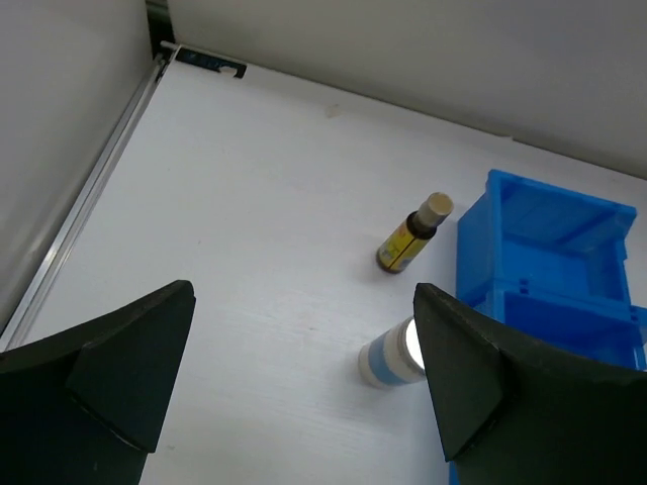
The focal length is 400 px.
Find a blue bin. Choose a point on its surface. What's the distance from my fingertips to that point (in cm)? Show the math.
Where the fingertips would meet: pixel (301, 291), depth ~ 14.9 cm
Blue bin: pixel (553, 239), depth ~ 58.9 cm
Ahead = object depth - fingertip depth = 58.9 - 14.9 = 44.0 cm
Right of the fingertips ~ 36.1 cm
Down from the fingertips ~ -2.6 cm
Total distance = sqrt(ahead**2 + right**2 + down**2) = sqrt(44.0**2 + 36.1**2 + (-2.6)**2) = 57.0 cm
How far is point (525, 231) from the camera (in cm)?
58.3
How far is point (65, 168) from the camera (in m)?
0.506
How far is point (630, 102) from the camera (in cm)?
59.4
